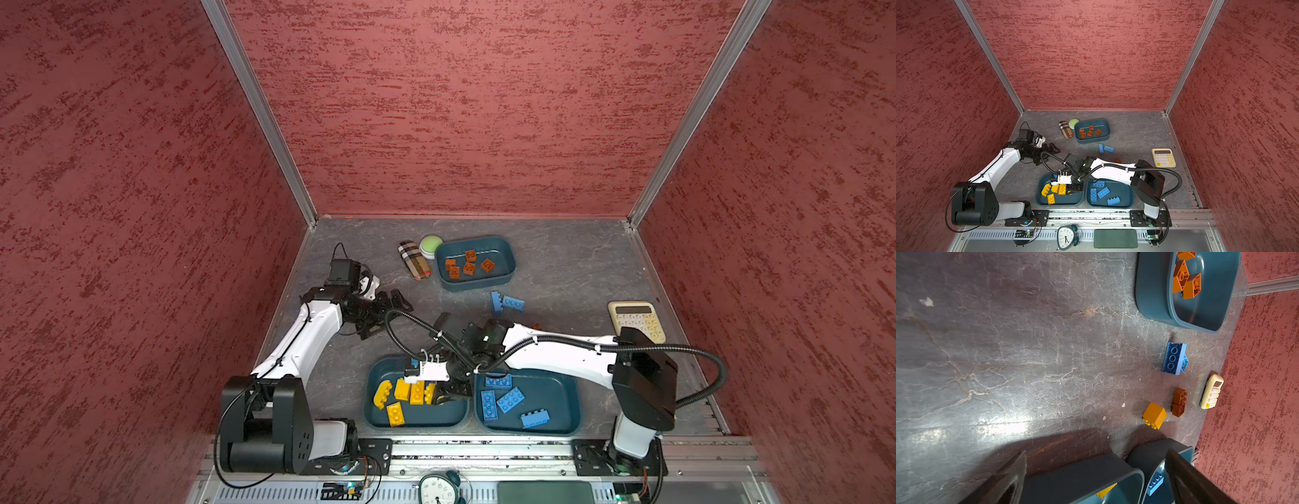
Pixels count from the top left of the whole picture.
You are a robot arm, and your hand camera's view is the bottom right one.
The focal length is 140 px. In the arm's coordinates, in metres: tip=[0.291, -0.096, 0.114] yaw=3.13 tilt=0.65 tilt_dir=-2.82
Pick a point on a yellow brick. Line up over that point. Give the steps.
Yellow brick: at (1154, 415)
Where the gripper would land: (1044, 401)
Error right in the picture ~ 0.220 m
Error up in the picture ~ -0.081 m
Picture right, in the arm's axes = (cos(yaw), sin(yaw)) = (cos(3.13), sin(3.13)) = (-1.000, 0.012)
Picture up, in the arm's axes = (-sin(yaw), cos(yaw)) = (-0.012, -1.000)
Move = error right * picture right + error up * picture up = 0.220 * (-1.000, 0.012) + (-0.081) * (-0.012, -1.000) = (-0.219, 0.084) m
Target = tip + move = (0.291, -0.096) + (-0.219, 0.084) = (0.072, -0.012) m
Distance to move = sqrt((-0.219)**2 + 0.084**2) = 0.235 m
Lined up already (within 0.02 m)? 0.235 >= 0.02, so no
